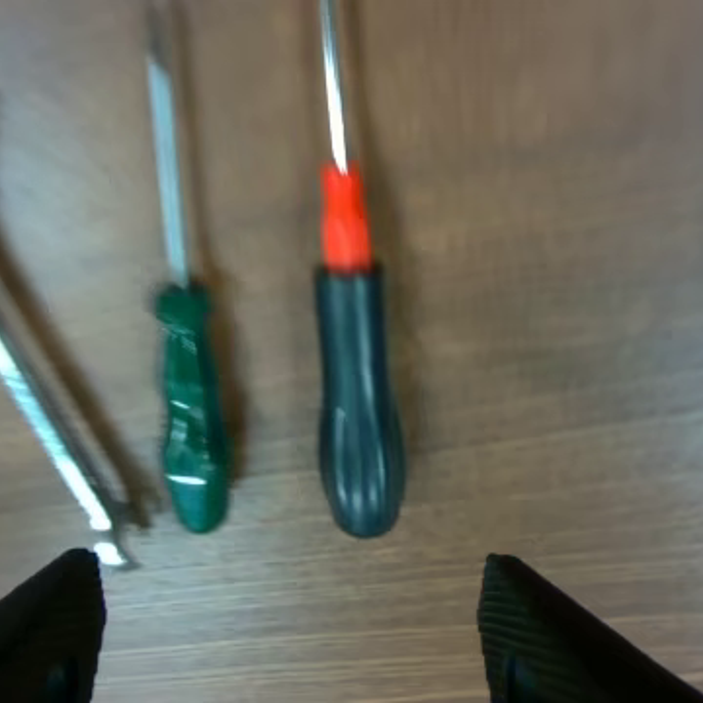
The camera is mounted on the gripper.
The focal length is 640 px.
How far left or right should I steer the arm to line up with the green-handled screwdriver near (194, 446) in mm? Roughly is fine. left by 27 mm
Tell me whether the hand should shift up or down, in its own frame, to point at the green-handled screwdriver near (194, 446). down
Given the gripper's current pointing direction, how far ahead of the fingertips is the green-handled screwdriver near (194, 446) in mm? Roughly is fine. 73 mm
